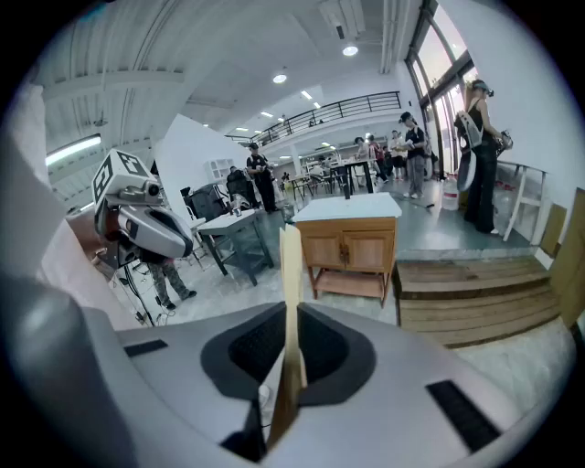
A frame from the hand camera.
(1) Estimate the real-world distance between the spot at pixel x=398, y=277 and the spot at pixel x=170, y=280. Use m. Format: JSON
Solution: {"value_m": 2.41}
(2) Range to the spot at pixel x=215, y=309? Use m. Format: JSON
Solution: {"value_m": 1.26}
(3) how far the spot at pixel x=409, y=209 from the spot at pixel x=215, y=309
Use m. Format: JSON
Solution: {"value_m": 2.81}
(4) Let me know the depth of the spot at pixel x=398, y=277. Use m. Format: JSON
Solution: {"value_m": 0.88}
(5) Out of the spot at pixel x=176, y=197 and the spot at pixel x=249, y=255, which is closer in? Format: JSON
Solution: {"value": "spot at pixel x=249, y=255"}
(6) How far is it from the spot at pixel x=249, y=255 over to the spot at pixel x=228, y=198? Use m. Format: JSON
Solution: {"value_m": 1.62}
(7) Can you tell me whether the spot at pixel x=170, y=280 or the spot at pixel x=228, y=198 is closer to the camera? Format: JSON
Solution: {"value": "spot at pixel x=170, y=280"}
(8) Looking at this photo, what's the depth of the spot at pixel x=409, y=209? Use m. Format: JSON
Solution: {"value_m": 1.66}
